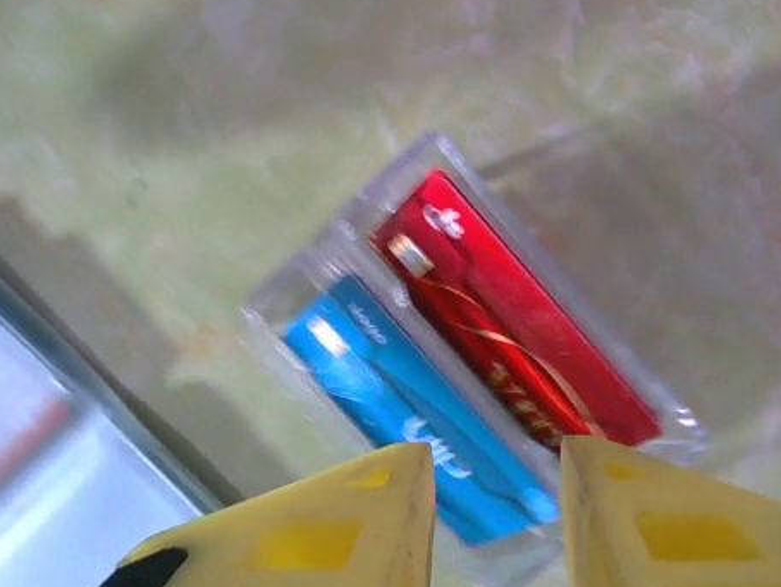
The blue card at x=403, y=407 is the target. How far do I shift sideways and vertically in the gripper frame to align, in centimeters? left: 2.4 / down: 5.5
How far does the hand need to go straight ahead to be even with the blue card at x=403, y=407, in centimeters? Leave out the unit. 7.6
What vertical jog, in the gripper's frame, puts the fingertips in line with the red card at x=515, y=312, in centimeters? down: 2.2
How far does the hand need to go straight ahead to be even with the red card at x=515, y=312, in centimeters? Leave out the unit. 7.4
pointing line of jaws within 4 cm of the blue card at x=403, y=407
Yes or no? No.
